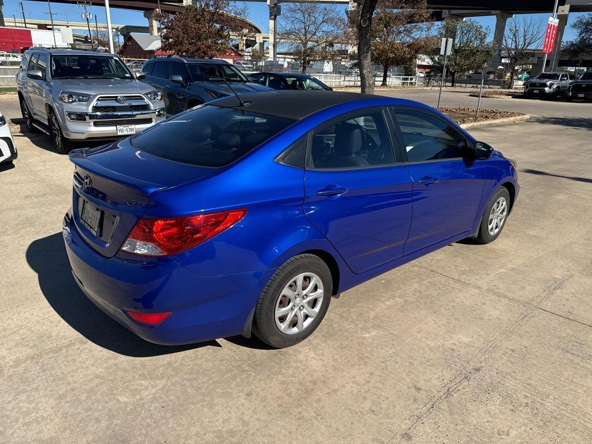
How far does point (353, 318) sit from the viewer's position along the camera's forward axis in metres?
3.51

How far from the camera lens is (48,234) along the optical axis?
4.88 metres

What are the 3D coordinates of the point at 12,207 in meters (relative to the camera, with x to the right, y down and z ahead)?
(-3.46, -0.17, 5.66)

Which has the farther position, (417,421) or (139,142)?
(139,142)

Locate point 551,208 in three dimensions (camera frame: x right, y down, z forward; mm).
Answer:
(3570, -190, 6473)

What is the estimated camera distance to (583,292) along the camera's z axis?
404 cm

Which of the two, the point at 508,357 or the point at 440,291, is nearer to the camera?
the point at 508,357

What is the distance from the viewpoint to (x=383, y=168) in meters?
3.44

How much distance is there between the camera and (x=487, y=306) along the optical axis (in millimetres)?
3758

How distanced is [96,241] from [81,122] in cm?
597

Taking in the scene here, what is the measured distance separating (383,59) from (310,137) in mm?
37524

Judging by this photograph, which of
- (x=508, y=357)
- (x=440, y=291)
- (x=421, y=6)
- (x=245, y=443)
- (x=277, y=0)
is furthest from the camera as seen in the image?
(x=421, y=6)

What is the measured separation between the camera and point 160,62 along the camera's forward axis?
1186cm

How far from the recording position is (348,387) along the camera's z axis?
279 centimetres

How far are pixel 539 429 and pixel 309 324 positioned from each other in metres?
1.45

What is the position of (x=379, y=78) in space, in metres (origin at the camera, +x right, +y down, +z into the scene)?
(8.49, -14.61, 47.16)

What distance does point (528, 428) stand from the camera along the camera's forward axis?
251 centimetres

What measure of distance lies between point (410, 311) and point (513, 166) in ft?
7.78

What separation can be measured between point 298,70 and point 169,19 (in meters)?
12.3

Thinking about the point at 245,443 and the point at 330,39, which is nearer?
the point at 245,443

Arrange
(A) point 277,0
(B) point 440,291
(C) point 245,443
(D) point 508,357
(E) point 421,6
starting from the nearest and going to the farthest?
(C) point 245,443 < (D) point 508,357 < (B) point 440,291 < (A) point 277,0 < (E) point 421,6

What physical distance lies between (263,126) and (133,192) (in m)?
1.06

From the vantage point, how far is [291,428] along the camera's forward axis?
2469 mm
